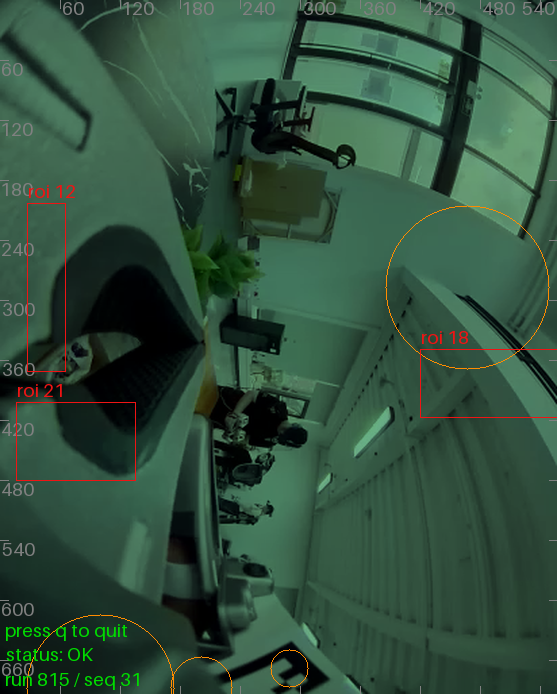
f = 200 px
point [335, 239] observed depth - 8.5ft
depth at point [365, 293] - 9.8ft
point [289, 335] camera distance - 12.7ft
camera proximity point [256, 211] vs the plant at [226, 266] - the plant at [226, 266]
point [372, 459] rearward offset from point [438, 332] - 2.4ft
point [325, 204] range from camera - 7.6ft
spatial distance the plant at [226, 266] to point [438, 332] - 8.1ft
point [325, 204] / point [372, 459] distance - 12.2ft
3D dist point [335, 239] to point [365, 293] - 3.2ft
